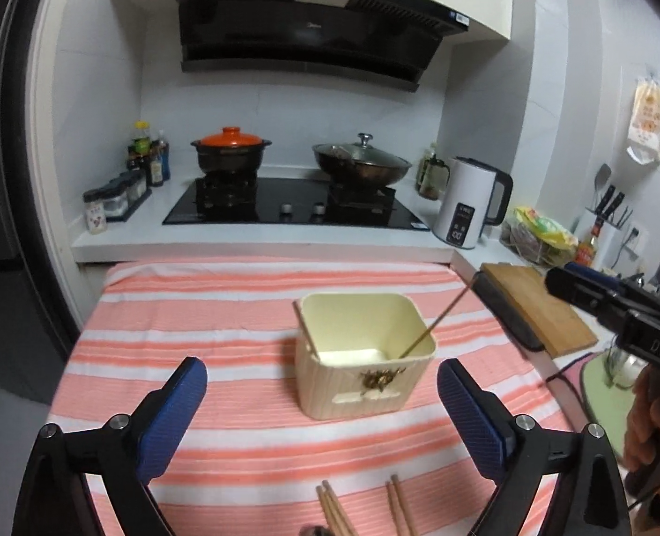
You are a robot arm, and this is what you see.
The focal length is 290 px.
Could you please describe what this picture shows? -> A kitchen with a stove holding a pot and a lidded wok, a white kettle on the counter, and a cream container on a striped cloth, with gripper jaws in the foreground.
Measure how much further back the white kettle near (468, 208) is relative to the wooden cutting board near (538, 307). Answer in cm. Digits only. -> 18.1
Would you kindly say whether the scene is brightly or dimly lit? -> It is brightly lit.
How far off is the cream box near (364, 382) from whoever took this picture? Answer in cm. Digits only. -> 31.5
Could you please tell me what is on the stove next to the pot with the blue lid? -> The pot's lid is orange; a lidded wok is beside it.
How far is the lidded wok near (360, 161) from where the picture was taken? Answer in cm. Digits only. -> 76.5
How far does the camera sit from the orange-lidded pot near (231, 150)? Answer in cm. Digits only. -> 72.8
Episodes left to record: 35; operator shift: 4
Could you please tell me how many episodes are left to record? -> 35 episodes
